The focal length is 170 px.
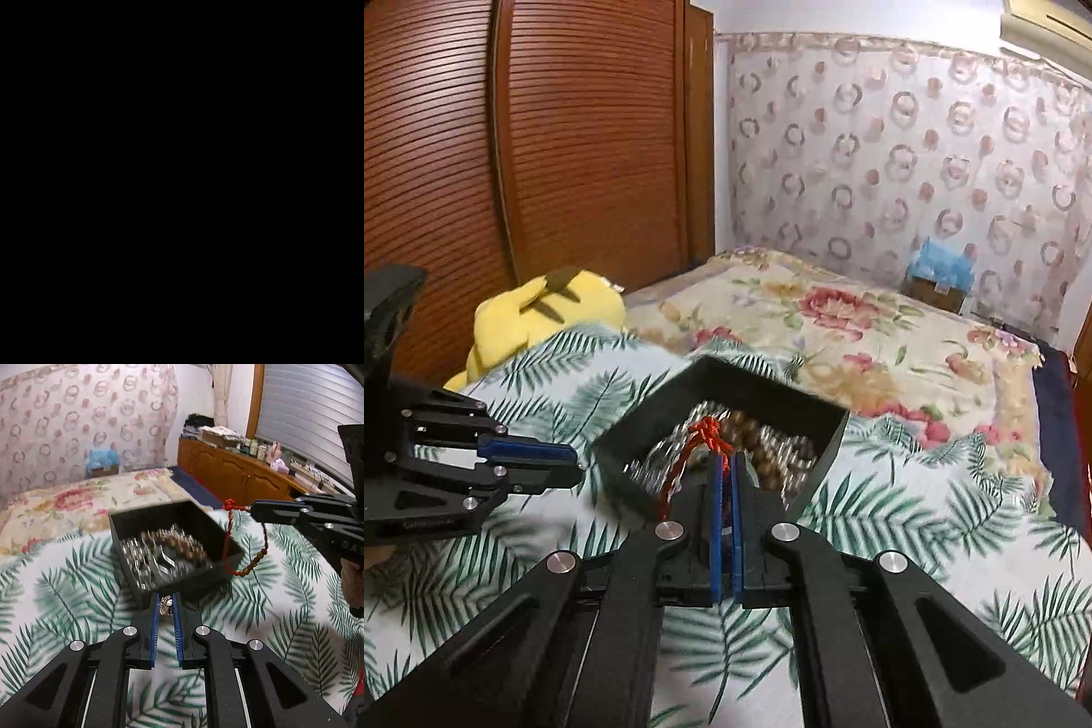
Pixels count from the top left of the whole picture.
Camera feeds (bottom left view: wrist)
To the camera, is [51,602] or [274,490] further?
[274,490]

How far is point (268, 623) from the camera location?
0.19 m

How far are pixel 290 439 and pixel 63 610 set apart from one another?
6.555 feet

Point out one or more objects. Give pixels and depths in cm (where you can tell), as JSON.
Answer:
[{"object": "palm-leaf cloth", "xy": [55, 605], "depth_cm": 15.7}, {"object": "red cord bracelet", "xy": [231, 543]}, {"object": "small sparkly earring", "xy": [166, 605]}, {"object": "black open box", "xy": [196, 581], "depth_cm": 16.9}]

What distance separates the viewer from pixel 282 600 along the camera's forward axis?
21.4 cm

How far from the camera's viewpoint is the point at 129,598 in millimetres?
188

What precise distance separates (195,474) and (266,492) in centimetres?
96.2

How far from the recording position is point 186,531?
28.4 centimetres

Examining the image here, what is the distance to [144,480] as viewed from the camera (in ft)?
3.81

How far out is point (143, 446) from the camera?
1758 mm

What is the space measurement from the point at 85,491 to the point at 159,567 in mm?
1027

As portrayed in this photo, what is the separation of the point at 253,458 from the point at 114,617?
1.76m

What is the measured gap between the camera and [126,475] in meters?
1.19

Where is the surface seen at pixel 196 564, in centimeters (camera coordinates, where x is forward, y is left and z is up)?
(21.5, -1.9, -2.3)

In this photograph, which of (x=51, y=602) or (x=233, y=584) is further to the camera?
(x=233, y=584)

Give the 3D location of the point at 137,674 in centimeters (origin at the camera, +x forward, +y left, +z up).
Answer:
(12.6, 4.0, -12.1)

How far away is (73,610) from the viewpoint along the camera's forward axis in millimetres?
160

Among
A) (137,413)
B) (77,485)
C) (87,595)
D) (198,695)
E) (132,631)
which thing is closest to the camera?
(132,631)
